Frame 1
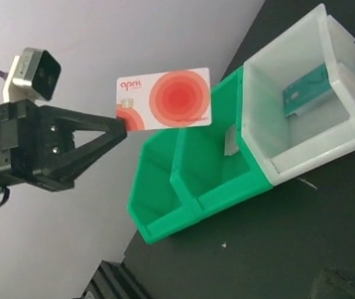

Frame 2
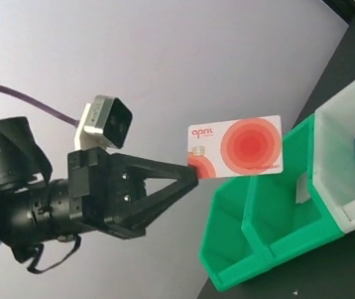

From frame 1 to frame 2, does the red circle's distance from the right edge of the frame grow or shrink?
shrink
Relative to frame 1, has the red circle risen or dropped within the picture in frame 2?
dropped
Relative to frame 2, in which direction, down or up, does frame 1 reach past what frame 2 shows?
down
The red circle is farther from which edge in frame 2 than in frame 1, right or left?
left
